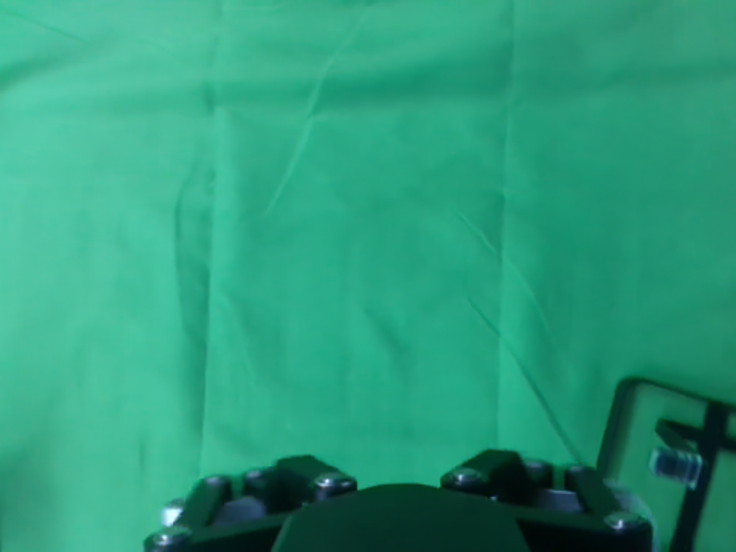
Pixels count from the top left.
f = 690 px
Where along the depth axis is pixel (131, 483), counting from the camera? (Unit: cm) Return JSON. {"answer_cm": 42.6}
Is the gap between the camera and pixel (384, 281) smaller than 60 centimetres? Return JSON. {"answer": true}
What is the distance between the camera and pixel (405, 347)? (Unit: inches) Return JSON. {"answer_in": 16.4}
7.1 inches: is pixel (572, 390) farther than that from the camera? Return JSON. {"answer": true}
